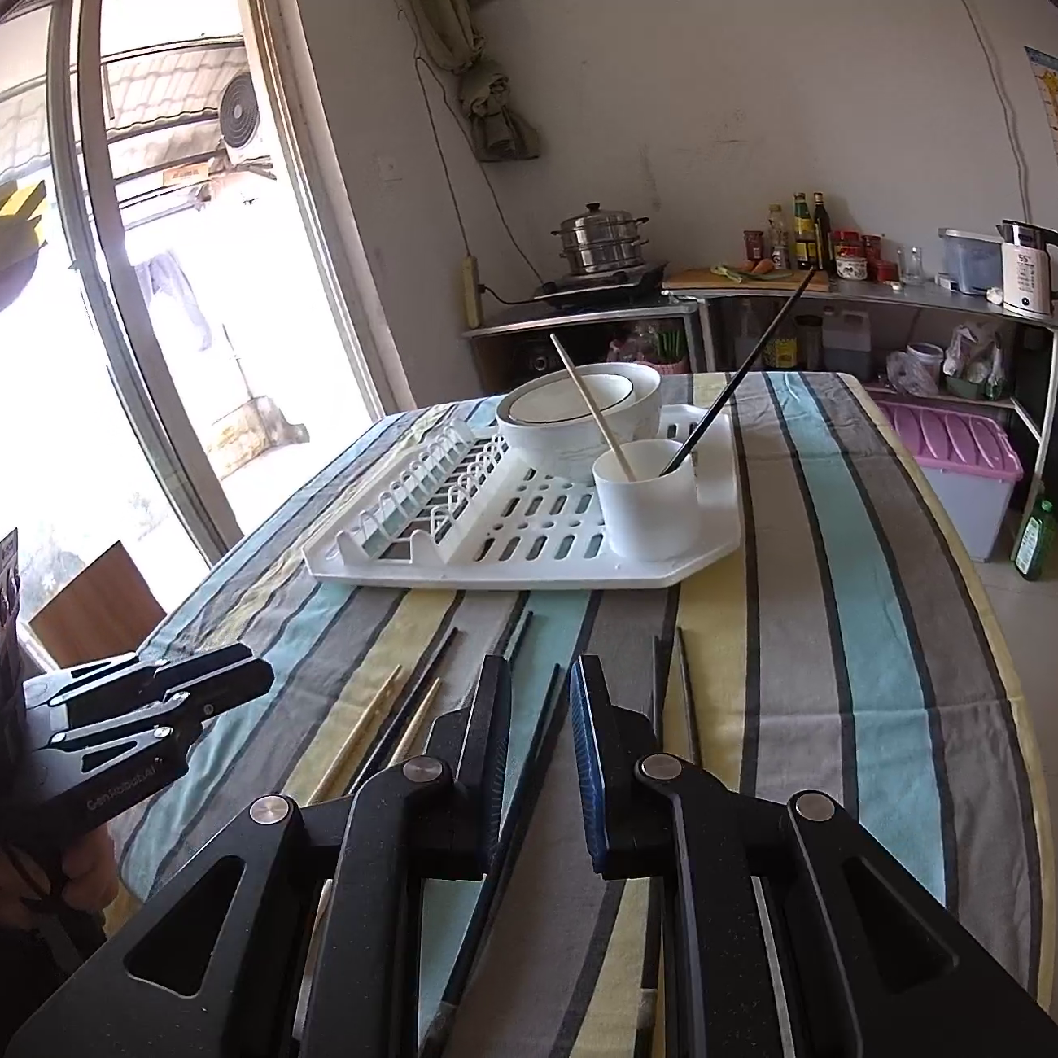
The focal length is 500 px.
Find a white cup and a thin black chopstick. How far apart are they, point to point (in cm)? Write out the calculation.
White cup: pixel (650, 516), depth ~ 31.0 cm
Thin black chopstick: pixel (528, 784), depth ~ 23.0 cm
Gap across the image ~ 15.7 cm
Depth gap = 31.0 - 23.0 = 8.0 cm
Distance = sqrt(gap across the image**2 + depth gap**2) = sqrt(15.7**2 + 8.0**2) = 17.6 cm
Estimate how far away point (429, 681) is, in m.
0.303
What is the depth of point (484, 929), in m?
0.170
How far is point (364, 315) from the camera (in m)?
1.243
